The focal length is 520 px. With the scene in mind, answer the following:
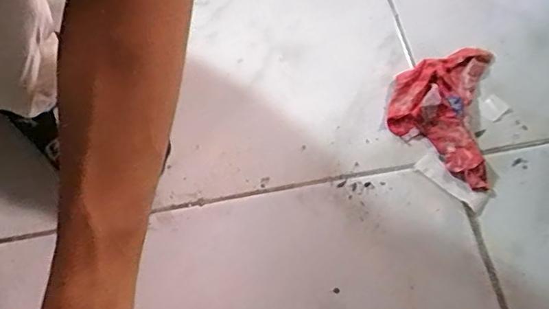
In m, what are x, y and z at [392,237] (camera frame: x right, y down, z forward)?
(0.095, 0.067, 0.418)

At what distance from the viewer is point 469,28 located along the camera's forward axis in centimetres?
87.0

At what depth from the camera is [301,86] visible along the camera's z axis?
1.583ft

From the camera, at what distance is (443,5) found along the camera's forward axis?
0.804m

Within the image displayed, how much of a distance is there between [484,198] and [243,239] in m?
0.204

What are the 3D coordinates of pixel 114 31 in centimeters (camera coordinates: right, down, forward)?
(-8.8, -6.8, 28.6)

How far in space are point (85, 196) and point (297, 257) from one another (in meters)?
0.183

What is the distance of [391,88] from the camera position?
1.565ft

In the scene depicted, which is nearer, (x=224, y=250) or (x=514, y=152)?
(x=224, y=250)

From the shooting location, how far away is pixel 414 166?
17.52 inches

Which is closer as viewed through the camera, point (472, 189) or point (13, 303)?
point (13, 303)

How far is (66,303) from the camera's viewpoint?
28.8 centimetres

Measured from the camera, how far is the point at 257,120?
460 mm

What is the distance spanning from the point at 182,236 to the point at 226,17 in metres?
0.215

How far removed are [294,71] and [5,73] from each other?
0.270 m

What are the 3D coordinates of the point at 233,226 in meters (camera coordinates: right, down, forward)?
(-0.033, 0.058, 0.421)

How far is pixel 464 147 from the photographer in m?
0.448

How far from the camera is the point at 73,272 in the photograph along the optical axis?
0.289 metres

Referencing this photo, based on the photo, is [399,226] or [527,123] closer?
[399,226]

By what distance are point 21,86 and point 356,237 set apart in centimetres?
26.7

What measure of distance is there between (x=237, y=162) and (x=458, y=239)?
0.190 m
